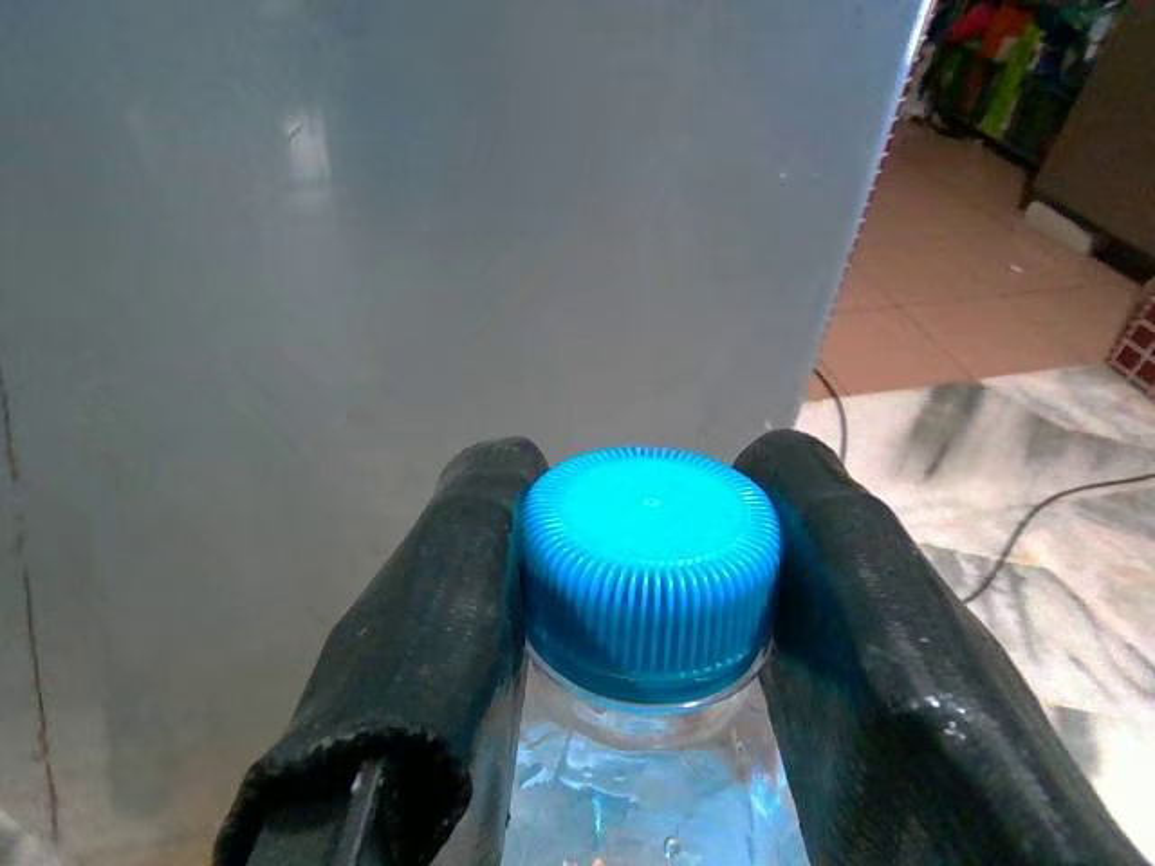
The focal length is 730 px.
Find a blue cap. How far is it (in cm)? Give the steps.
Pixel: (652, 542)
Opposite edges: (526, 574), (775, 574)
Span in the image = 775 - 526 = 249 px
True span ≈ 2.5 cm
Distance = focal length × true span / span in the image = 730 × 2.5 / 249 = 7.3 cm
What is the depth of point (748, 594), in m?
0.072
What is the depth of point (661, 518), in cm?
7.7
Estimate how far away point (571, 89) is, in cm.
22.2
